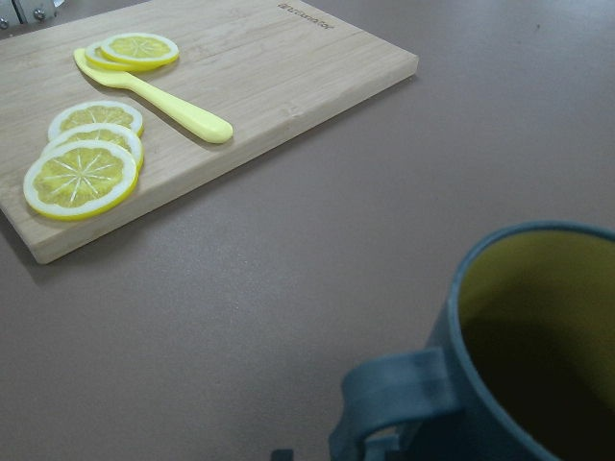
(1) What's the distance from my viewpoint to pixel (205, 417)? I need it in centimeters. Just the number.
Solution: 18.8
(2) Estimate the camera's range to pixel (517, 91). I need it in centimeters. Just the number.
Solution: 38.5
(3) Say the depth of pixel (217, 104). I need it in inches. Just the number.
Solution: 12.5
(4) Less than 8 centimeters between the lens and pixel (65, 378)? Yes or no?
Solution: No.
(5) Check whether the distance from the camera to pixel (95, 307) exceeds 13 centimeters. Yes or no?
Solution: Yes.
